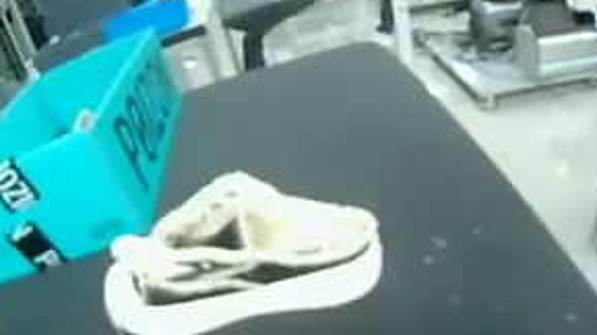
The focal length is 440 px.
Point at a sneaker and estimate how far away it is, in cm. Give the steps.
Location: (224, 232)
Endpoints: (223, 177), (252, 315)
Span in pixels = sqrt((252 - 223)**2 + (315 - 177)**2) = 141 px
Actual span ~ 12.3 cm
Depth = focal length * actual span / span in pixels = 440 * 12.3 / 141 = 38.4 cm
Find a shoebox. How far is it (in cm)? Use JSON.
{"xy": [58, 178], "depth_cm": 42.0}
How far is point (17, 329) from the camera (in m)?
0.420
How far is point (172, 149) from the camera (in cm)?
64.1
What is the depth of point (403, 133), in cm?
54.7
